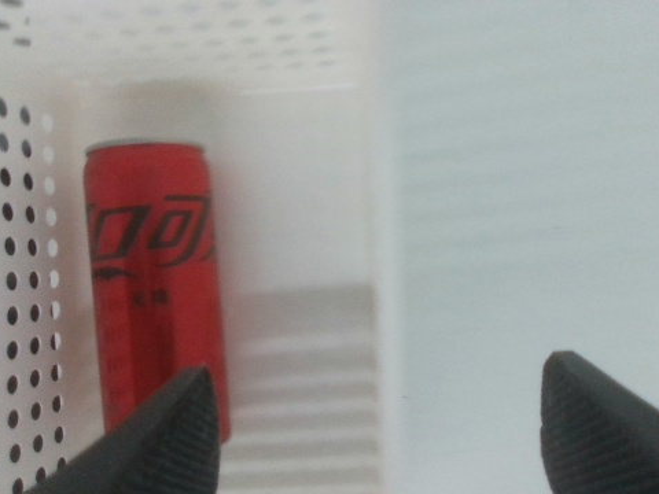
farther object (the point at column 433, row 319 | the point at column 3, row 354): The point at column 433, row 319
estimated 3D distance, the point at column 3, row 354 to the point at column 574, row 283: 259 mm
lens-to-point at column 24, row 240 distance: 280 mm
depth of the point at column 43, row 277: 291 mm
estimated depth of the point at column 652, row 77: 303 mm
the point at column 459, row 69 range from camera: 316 mm
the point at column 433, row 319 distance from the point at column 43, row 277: 184 mm
